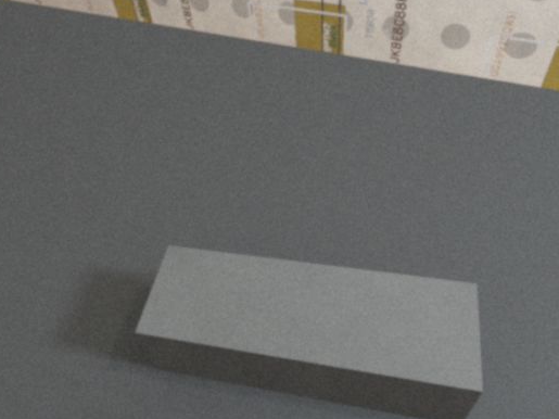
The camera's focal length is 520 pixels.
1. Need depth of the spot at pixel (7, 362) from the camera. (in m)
0.178 m.
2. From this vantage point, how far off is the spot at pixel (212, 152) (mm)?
239 mm.
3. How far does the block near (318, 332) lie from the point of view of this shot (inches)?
5.9 in.
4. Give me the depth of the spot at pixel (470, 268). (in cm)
19.2 cm.
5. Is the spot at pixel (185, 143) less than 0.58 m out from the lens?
Yes.
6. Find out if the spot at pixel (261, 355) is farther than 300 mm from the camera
No.
